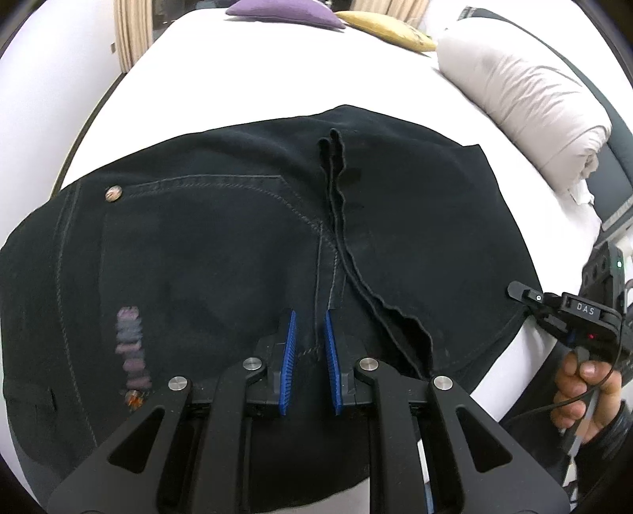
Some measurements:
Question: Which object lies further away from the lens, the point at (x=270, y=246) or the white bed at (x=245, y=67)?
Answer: the white bed at (x=245, y=67)

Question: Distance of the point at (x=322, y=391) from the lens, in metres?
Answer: approx. 0.112 m

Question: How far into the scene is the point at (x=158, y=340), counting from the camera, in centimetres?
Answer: approx. 10.0 cm

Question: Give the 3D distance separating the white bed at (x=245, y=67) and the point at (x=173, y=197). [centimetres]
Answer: approx. 32.4 cm

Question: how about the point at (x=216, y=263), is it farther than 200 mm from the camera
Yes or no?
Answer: no

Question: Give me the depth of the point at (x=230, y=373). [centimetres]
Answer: approx. 6.8 cm

